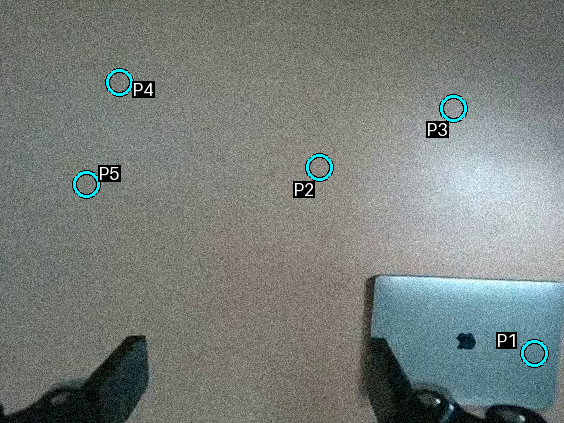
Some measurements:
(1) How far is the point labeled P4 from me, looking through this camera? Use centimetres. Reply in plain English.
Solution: It's 57.2cm away.
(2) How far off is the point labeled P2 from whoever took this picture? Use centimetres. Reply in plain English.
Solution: 57.9cm, roughly.
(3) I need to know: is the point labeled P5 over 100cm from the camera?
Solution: no
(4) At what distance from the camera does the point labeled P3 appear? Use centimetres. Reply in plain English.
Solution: I'd estimate 57.0cm.
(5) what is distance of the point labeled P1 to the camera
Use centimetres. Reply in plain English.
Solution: Roughly 58.8cm.
